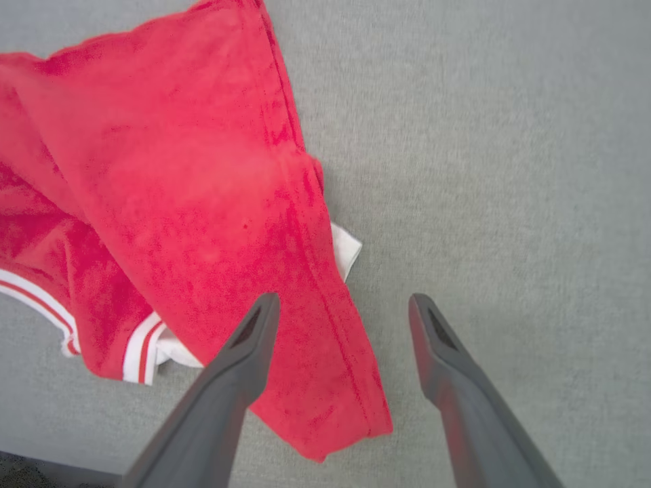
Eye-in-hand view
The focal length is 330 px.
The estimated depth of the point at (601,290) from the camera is 19 cm.
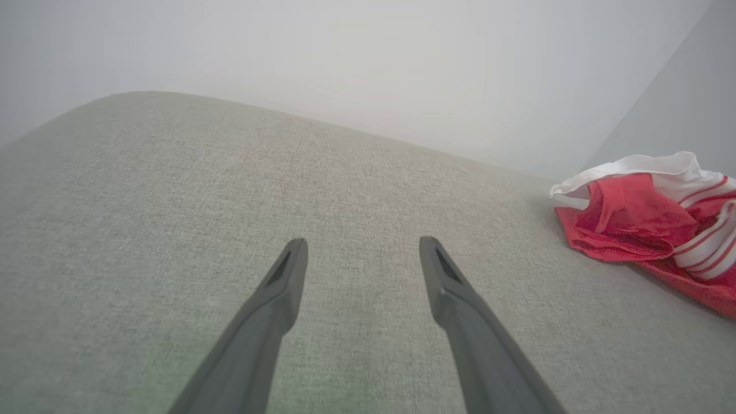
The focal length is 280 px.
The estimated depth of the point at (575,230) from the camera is 27 cm.
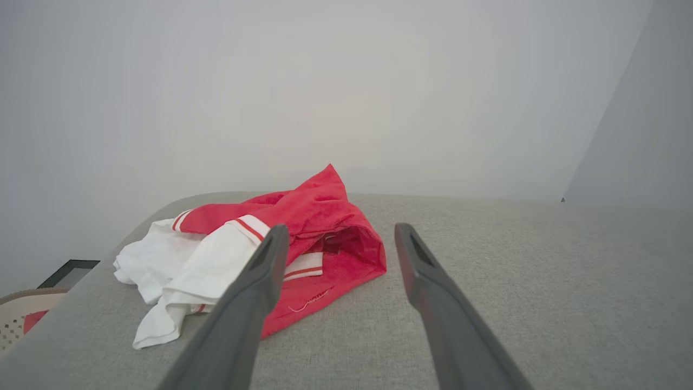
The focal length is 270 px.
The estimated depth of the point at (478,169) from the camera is 64 cm.
